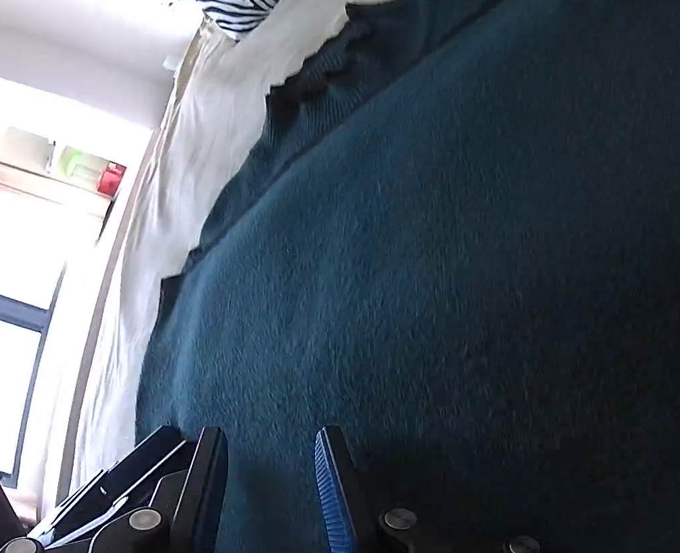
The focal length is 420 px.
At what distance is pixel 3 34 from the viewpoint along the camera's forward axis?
63.85 inches

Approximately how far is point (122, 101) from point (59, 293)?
1351mm

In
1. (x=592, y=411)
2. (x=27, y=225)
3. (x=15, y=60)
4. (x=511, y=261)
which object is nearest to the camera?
(x=592, y=411)

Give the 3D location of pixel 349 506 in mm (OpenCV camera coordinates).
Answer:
(4, 48, 79)

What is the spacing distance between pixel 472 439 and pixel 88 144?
2.678m

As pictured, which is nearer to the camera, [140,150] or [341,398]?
[341,398]

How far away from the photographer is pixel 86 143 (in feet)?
6.961

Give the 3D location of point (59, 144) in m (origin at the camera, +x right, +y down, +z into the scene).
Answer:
(-1.811, -0.966, 2.255)

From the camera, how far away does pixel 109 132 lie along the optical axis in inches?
82.10

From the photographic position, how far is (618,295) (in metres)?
0.088

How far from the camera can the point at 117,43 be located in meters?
1.984

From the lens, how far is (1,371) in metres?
1.997

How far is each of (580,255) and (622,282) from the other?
1.5 cm

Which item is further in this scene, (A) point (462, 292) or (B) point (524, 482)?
(A) point (462, 292)

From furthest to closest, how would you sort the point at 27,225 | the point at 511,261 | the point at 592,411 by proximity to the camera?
1. the point at 27,225
2. the point at 511,261
3. the point at 592,411

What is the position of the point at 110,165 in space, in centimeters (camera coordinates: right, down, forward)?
(-152.4, -81.4, 249.3)

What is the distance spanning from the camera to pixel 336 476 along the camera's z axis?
0.091 metres

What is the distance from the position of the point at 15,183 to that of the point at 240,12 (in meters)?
2.556

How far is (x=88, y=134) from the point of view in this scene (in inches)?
81.47

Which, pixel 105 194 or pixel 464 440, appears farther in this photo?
pixel 105 194

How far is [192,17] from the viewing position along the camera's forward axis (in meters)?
1.926

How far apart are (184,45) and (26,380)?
235.0 cm

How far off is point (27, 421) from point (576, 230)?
2861mm
